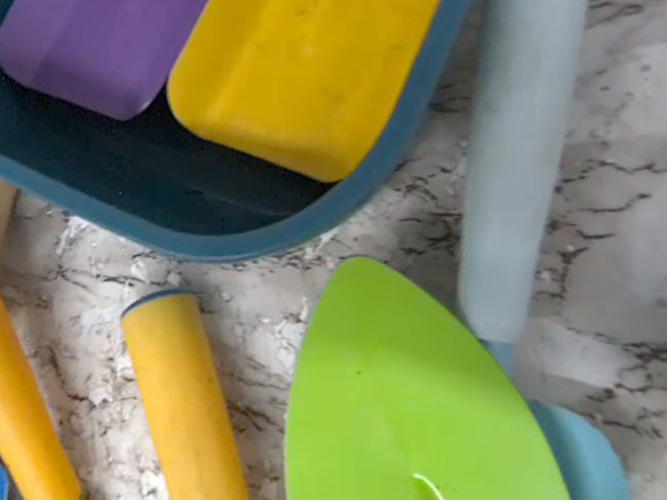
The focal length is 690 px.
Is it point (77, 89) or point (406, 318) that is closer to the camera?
point (406, 318)

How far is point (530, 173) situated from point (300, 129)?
2.50 inches

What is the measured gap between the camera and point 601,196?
0.211 meters

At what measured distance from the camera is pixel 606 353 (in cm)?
20.7

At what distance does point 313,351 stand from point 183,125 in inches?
2.93

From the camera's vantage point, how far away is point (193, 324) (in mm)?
208

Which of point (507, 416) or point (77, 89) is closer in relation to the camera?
point (507, 416)

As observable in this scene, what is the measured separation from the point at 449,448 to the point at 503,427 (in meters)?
0.014

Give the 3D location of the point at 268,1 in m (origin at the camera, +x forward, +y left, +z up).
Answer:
(0.221, 0.022, 0.075)

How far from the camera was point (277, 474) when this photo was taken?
21.8 cm

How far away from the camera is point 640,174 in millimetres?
210

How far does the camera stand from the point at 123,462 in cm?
22.6

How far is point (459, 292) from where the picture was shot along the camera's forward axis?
0.647ft

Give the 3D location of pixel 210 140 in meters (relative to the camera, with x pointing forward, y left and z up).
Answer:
(0.211, 0.040, 0.032)

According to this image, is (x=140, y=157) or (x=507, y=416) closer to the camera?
(x=507, y=416)

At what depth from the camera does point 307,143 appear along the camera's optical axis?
20.6 centimetres

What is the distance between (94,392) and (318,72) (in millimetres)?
126

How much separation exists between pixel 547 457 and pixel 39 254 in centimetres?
17.5

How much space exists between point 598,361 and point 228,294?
107 mm

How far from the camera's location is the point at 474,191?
0.190m

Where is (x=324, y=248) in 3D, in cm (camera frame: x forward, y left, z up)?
(22.2, 0.5, 0.1)
